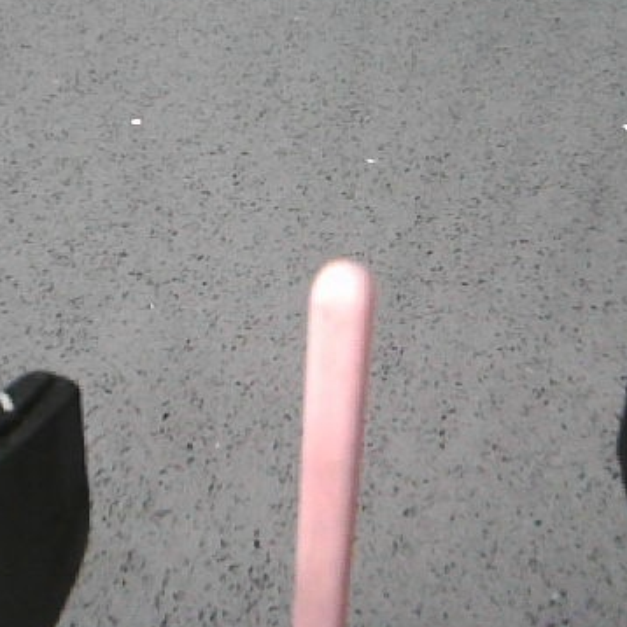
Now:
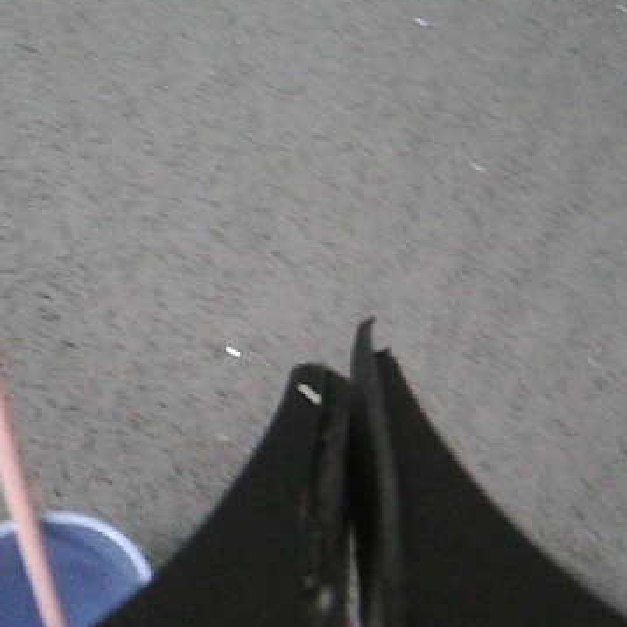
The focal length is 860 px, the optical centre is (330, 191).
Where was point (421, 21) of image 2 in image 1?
[298, 18]
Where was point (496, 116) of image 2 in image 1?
[389, 107]
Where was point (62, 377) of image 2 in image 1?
out of view
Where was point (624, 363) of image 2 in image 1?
[561, 360]
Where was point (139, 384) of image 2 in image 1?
out of view
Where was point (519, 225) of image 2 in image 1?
[424, 217]
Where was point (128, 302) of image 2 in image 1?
out of view
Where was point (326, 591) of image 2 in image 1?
on the gripper
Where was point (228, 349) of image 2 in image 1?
hidden
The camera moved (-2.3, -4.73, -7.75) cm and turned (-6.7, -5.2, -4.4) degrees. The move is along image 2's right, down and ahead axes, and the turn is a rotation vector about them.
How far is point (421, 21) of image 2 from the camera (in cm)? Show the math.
Same point in image 1: (298, 18)
Lens distortion: small
With the camera's turn undone = (298, 18) rotated by (6.7, 5.2, 4.4) degrees = (394, -89)
Parallax in y = -89 - 21 = -110 px
Pixels from centre = -89 - 191 = -280 px
Depth = (focal length * move down - pixels from centre * move ahead) / parallax = (860 * (-4.73) - (-280) * (-7.75)) / (-110) = (-4067.8 - 2170) / (-110) = -6237.8 / (-110) = 56.7 cm
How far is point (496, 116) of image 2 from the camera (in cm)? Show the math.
Same point in image 1: (389, 107)
Lens distortion: small
With the camera's turn undone = (389, 107) rotated by (6.7, 5.2, 4.4) degrees = (480, 10)
Parallax in y = 10 - 116 = -106 px
Pixels from centre = 10 - 191 = -181 px
Depth = (focal length * move down - pixels from centre * move ahead) / parallax = (860 * (-4.73) - (-181) * (-7.75)) / (-106) = (-4067.8 - 1402.75) / (-106) = -5470.55 / (-106) = 51.6 cm
